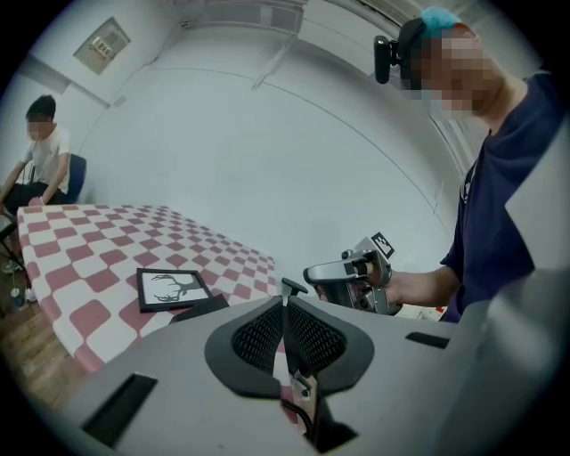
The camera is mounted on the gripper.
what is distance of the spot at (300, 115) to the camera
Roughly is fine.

Somewhere near 36 inches.

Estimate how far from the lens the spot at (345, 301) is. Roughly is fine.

About 9 inches.

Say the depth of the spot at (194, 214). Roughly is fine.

Depth: 36 inches.

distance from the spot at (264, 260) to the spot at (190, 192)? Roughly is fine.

I get 30 inches.

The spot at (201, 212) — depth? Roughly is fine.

37 inches, roughly.

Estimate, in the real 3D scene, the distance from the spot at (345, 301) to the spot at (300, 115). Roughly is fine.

Close to 50 inches.

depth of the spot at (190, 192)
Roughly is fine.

It's about 35 inches away.

